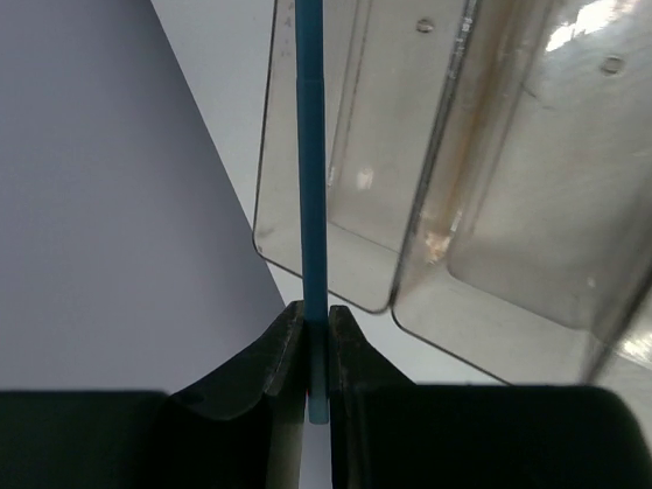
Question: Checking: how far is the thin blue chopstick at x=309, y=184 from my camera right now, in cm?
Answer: The depth is 10.3 cm.

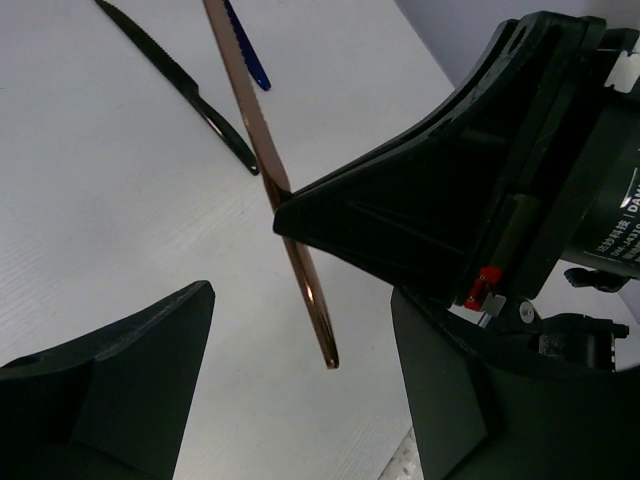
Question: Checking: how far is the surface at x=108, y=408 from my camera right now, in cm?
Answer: The depth is 7.7 cm.

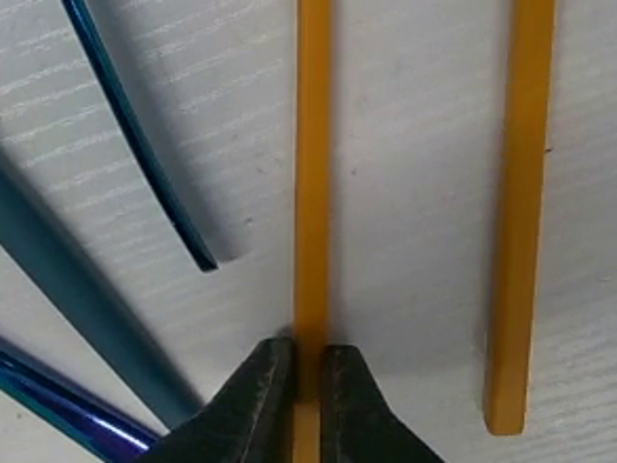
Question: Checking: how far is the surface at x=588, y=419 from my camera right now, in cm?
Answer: The depth is 15.3 cm.

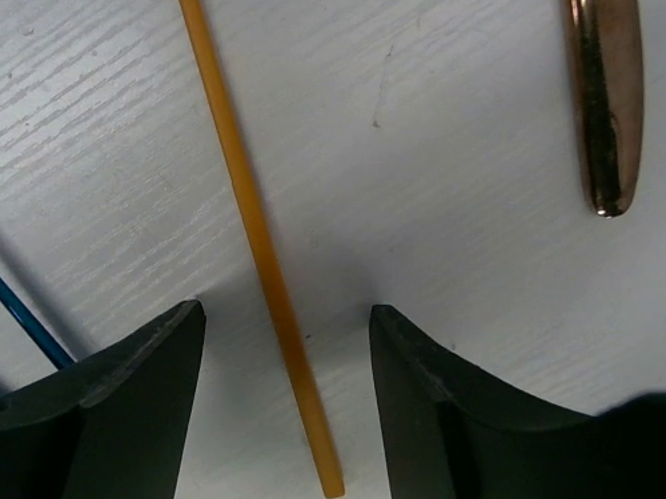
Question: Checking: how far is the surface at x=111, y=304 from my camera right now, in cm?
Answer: The depth is 14.3 cm.

